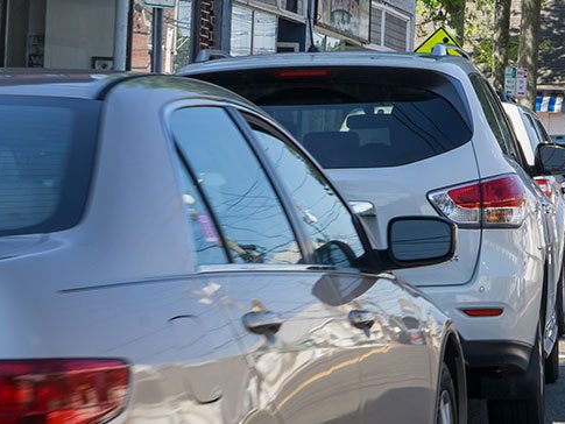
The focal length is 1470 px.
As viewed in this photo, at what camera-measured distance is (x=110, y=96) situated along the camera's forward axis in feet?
10.6

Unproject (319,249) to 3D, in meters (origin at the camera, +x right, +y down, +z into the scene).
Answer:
(0.10, 0.10, 4.09)

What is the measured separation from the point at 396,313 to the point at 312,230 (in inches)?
18.4

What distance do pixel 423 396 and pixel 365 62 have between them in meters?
2.50

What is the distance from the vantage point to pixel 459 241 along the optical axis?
6479 millimetres

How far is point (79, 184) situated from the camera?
9.39 feet

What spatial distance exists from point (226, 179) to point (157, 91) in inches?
11.9

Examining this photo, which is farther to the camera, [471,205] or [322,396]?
[471,205]

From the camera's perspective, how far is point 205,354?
2.77m

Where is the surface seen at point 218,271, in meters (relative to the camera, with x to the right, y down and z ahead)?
(-0.13, 0.13, 3.09)

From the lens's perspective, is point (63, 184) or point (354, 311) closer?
point (63, 184)

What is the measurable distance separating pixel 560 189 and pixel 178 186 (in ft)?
26.7

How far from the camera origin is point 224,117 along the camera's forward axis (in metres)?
3.83

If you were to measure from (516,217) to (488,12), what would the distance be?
37.7 m

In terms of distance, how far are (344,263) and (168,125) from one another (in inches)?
46.4

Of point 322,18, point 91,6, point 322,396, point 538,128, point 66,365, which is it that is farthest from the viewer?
point 322,18

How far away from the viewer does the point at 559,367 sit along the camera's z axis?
944 cm

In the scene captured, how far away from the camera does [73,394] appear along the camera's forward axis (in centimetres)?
238

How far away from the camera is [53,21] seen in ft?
54.9

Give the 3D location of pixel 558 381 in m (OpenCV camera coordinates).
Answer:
(1.64, 1.01, 8.84)

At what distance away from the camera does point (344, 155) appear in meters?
6.57

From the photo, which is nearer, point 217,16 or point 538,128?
point 538,128

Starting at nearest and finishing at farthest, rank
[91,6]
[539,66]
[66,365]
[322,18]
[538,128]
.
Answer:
1. [66,365]
2. [538,128]
3. [91,6]
4. [322,18]
5. [539,66]
